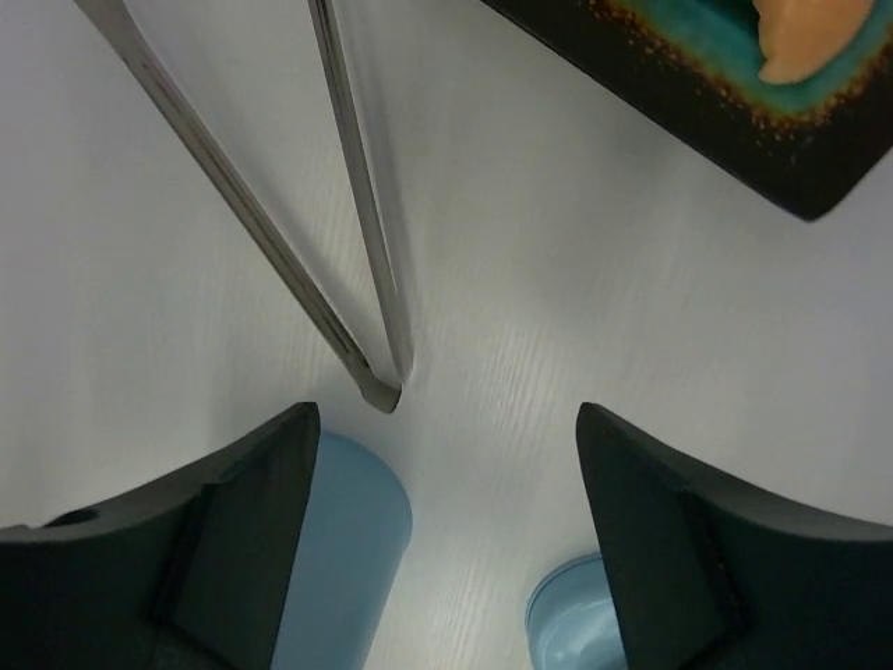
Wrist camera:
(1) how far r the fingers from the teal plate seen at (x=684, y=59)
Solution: 6.1 in
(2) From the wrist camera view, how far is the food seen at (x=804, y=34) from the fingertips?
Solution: 7.0 in
